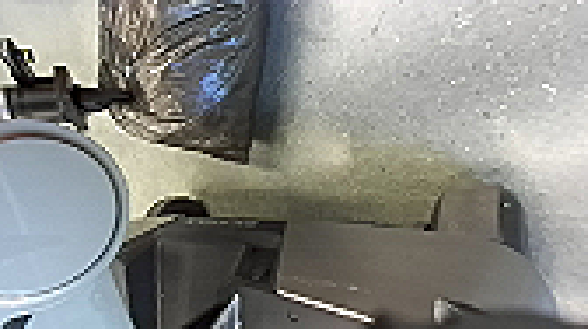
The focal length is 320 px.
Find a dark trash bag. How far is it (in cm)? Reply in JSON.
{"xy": [183, 43], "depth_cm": 41.4}
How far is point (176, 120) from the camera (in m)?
0.460
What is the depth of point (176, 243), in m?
0.419
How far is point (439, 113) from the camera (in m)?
0.389
